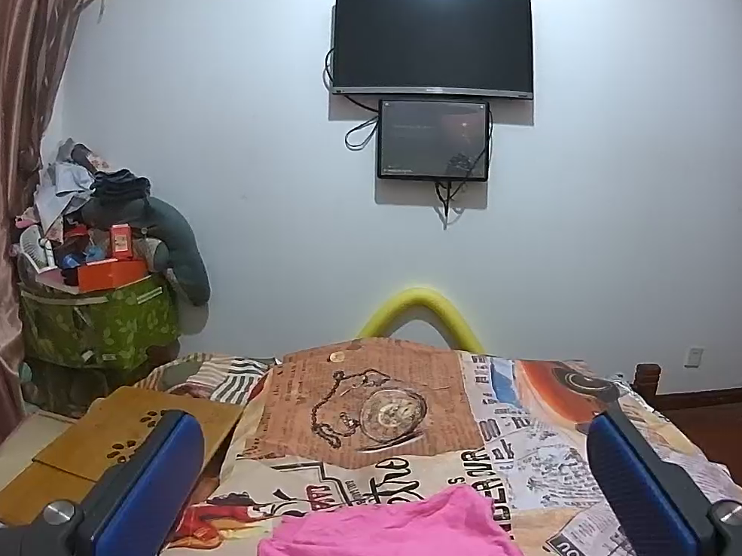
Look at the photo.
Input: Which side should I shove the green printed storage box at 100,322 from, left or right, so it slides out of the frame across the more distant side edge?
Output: Left
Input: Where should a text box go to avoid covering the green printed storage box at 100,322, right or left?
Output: Right
